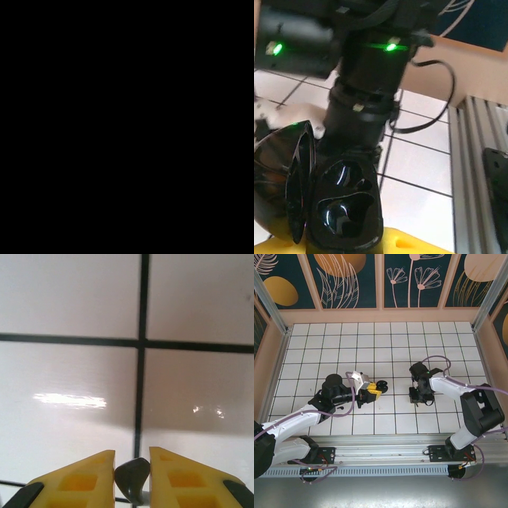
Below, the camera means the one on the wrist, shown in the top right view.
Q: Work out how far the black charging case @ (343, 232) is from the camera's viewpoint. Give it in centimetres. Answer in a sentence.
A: The black charging case @ (343, 232) appears at a camera distance of 7.6 cm.
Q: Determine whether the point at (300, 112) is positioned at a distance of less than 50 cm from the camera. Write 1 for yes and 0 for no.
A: 1
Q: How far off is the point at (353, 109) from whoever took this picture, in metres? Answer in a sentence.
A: From the lens, the point at (353, 109) is about 0.248 m away.
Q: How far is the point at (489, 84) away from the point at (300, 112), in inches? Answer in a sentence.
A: From the point at (489, 84) to the point at (300, 112) it is 21.0 in.
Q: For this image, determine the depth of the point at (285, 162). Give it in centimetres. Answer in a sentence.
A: The point at (285, 162) appears at a camera distance of 7.3 cm.
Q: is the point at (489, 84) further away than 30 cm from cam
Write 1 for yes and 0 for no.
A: 1
